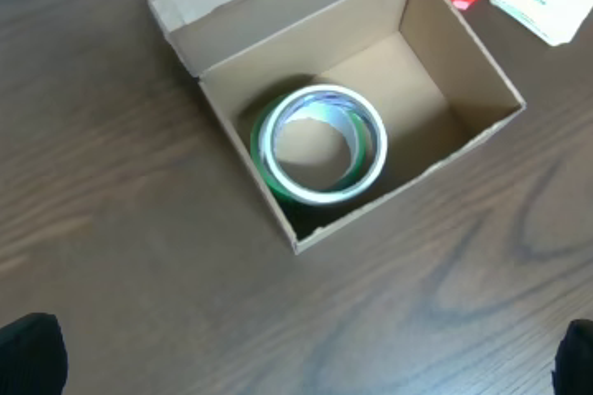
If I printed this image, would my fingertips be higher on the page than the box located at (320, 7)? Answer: No
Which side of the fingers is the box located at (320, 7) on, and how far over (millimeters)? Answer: 11 mm right
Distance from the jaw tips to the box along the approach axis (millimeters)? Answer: Roughly 340 mm
